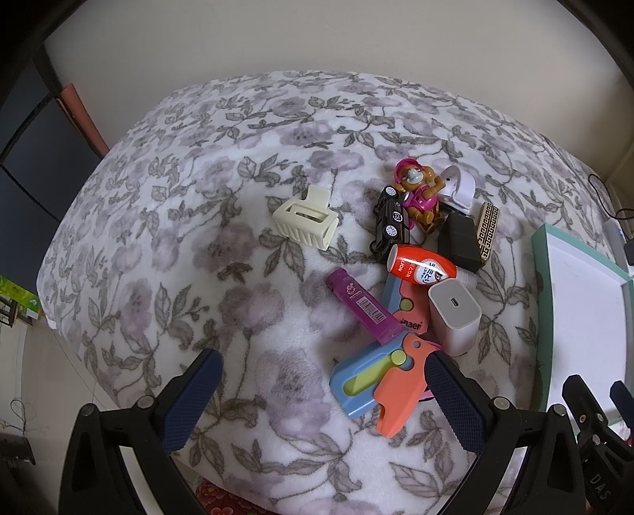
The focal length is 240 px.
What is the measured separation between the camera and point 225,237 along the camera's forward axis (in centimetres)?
23.9

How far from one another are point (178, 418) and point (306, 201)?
20.2 centimetres

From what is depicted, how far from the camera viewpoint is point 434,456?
145 mm

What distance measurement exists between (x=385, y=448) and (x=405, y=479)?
0.123 ft

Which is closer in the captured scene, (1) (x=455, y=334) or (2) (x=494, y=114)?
(1) (x=455, y=334)

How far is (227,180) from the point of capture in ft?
0.895

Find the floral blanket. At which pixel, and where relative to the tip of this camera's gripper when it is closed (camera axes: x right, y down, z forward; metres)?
[190,222], offset (-0.153, -0.101, 0.122)

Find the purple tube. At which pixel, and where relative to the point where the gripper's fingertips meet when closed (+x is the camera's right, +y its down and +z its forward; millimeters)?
(363, 307), offset (30, -14, 40)

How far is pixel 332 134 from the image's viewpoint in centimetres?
28.3

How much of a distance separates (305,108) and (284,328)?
34.3cm

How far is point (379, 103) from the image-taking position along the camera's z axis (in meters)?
0.320

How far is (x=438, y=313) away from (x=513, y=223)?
0.189 meters

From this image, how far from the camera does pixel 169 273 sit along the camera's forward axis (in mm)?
229

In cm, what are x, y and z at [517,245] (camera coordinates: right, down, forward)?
(22.3, -3.8, 20.9)

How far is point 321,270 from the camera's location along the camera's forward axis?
0.709ft

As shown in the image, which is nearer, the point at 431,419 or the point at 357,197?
the point at 431,419

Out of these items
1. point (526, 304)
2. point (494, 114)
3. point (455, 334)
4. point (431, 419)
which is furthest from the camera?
point (494, 114)

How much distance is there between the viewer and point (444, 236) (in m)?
0.192

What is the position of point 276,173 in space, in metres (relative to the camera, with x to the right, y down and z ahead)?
(-0.053, -0.125, 0.268)
